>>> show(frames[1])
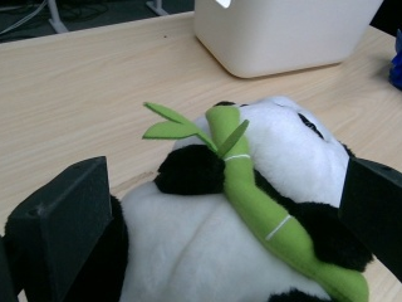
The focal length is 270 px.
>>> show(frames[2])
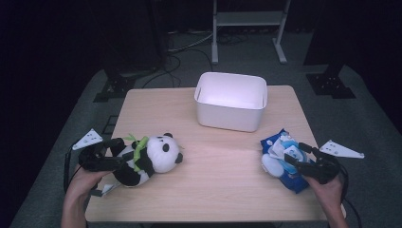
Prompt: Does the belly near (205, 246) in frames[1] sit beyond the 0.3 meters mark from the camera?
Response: Nope.

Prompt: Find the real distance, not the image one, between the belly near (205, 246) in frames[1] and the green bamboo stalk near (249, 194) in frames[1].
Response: 0.031 meters.

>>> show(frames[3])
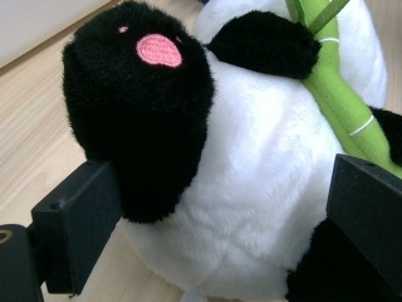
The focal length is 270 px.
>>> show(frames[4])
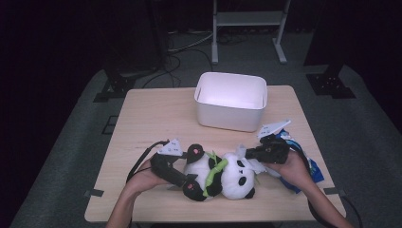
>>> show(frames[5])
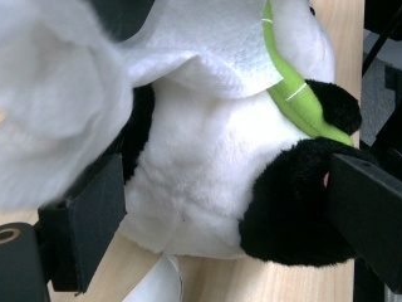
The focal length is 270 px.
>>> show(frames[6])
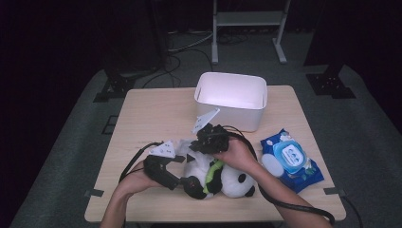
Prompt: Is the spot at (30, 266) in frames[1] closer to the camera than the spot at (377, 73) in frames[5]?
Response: Yep.

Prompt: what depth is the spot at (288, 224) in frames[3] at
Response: 0.096 meters.

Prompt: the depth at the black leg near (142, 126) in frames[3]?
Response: 0.090 meters.

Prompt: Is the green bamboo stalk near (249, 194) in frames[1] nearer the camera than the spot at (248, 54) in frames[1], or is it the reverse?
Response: The green bamboo stalk near (249, 194) in frames[1].

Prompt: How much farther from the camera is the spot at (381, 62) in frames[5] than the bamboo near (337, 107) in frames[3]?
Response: 1.278 meters.

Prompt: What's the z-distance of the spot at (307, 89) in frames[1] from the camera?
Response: 0.406 meters.

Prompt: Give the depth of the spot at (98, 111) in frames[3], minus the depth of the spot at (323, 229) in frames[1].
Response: -0.025 meters.

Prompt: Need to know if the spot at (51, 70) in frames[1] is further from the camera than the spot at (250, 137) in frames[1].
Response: Yep.

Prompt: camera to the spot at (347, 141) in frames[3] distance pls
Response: 0.107 meters.

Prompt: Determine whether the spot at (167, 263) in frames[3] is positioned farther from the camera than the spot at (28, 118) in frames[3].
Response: Nope.

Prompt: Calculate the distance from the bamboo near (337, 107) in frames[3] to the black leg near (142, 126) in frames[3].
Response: 0.076 meters.

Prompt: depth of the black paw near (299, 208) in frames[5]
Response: 0.090 meters.

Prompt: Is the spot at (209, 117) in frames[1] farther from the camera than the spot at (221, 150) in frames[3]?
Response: Yep.

